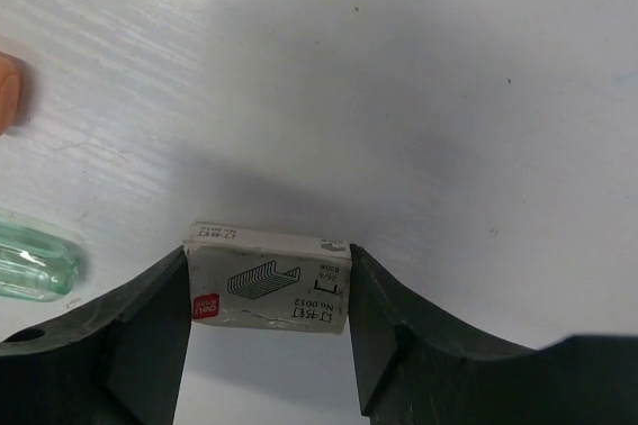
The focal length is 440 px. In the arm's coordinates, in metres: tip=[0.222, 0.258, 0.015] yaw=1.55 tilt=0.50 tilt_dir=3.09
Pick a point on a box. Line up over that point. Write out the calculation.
Box: pixel (253, 279)
Spot straight below the gripper: (270, 256)
Offset right in the image ~ -0.005 m
Offset up in the image ~ -0.001 m
Image right, in the arm's axes = (cos(yaw), sin(yaw)) = (cos(1.55), sin(1.55)) = (0.021, 1.000)
Image up, in the arm's axes = (-sin(yaw), cos(yaw)) = (-1.000, 0.021)
Move = offset right * image right + offset up * image up = -0.005 * (0.021, 1.000) + (-0.001) * (-1.000, 0.021) = (0.001, -0.005) m
Goal = tip + move = (0.222, 0.258) + (0.001, -0.005) = (0.223, 0.253) m
Distance to move = sqrt(0.001**2 + (-0.005)**2) = 0.005 m
Already lined up (within 0.02 m)? 0.005 < 0.02, so yes
